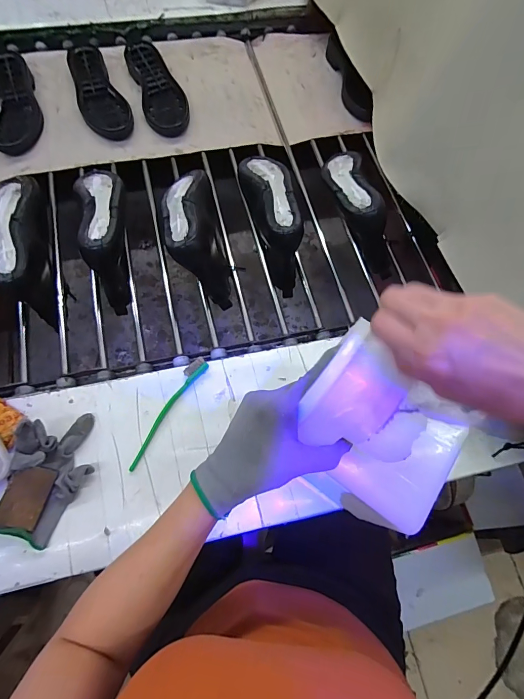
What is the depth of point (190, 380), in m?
0.48
